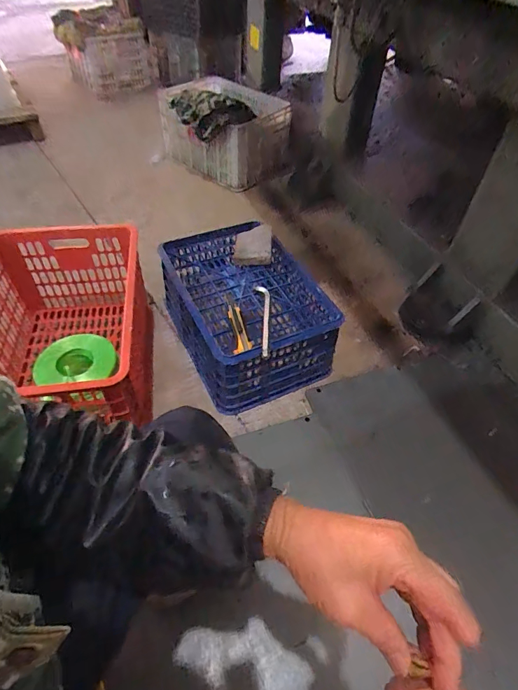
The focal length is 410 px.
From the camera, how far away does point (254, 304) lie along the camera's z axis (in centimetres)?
101.1

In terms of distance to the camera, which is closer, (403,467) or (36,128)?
(403,467)

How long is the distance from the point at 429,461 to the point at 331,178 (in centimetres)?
114.4

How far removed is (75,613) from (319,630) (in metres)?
0.503

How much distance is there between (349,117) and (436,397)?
101.3 centimetres

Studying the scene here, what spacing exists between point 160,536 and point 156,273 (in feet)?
3.733

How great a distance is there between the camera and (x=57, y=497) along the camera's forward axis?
0.300 meters

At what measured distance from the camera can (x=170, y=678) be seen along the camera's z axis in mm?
643

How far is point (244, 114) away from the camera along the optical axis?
1.477 m

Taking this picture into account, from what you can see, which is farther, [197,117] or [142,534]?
[197,117]

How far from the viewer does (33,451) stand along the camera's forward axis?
29.7 centimetres

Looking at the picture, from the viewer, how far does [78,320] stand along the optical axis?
116.6cm

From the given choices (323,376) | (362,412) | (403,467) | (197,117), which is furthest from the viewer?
(197,117)

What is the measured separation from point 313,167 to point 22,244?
1.105 metres

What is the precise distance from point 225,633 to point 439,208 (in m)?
1.225

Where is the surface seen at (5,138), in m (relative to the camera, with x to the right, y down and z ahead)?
(-1.239, -1.010, 1.983)

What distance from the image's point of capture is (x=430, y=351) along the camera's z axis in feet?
3.629

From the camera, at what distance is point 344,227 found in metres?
1.650

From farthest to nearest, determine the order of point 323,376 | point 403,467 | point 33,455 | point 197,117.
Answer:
point 197,117 → point 323,376 → point 403,467 → point 33,455

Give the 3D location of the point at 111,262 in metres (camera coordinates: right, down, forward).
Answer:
(-0.394, -0.222, 1.085)

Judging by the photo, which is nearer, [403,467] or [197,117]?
[403,467]

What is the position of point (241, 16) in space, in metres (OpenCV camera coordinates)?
(-0.091, -1.751, 2.162)

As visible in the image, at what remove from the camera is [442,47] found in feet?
2.655
